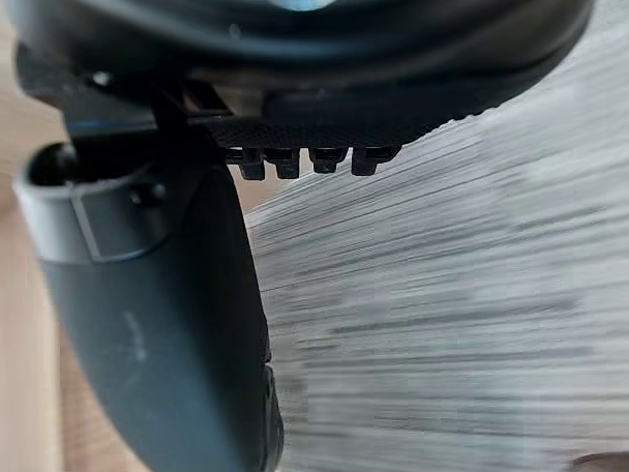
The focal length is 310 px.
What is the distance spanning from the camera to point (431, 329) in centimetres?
57.3

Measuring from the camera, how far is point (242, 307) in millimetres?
58

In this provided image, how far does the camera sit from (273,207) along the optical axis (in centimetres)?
81.9

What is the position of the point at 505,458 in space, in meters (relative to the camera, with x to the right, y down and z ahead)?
(0.304, 0.354, 0.491)

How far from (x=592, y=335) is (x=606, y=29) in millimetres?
465

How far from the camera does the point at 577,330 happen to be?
45.8cm

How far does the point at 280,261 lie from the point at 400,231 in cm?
31.2

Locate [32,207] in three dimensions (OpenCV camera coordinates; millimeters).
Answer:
(-36, -4, 40)

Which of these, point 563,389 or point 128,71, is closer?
point 128,71

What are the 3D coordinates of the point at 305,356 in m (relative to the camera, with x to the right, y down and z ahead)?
(-0.021, 0.277, 0.717)

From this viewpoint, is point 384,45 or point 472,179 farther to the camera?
point 472,179

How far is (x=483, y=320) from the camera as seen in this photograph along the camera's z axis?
0.528m

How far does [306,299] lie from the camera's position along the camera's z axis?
2.400 feet

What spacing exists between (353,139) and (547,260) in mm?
546

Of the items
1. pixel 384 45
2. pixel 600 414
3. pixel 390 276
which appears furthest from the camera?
pixel 390 276

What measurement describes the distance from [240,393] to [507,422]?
604mm

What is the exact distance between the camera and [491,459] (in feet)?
1.643

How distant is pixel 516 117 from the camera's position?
532mm

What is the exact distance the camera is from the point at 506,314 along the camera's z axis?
0.511 metres

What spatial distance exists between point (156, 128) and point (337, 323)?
0.672 metres

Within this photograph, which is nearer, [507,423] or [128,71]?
[128,71]

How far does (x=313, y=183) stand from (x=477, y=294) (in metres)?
0.422

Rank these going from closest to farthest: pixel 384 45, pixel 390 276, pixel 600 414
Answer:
pixel 384 45, pixel 600 414, pixel 390 276
